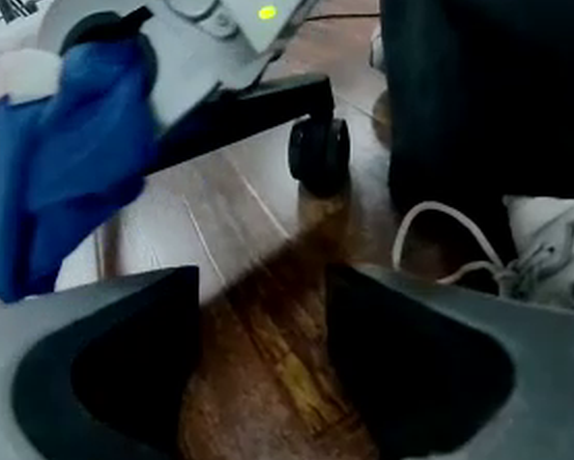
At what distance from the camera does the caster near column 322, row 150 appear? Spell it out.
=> twenty-three centimetres
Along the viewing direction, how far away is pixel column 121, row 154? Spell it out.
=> eleven centimetres
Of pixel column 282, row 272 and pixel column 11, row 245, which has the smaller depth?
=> pixel column 11, row 245
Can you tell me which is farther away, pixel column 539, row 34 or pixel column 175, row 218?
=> pixel column 175, row 218
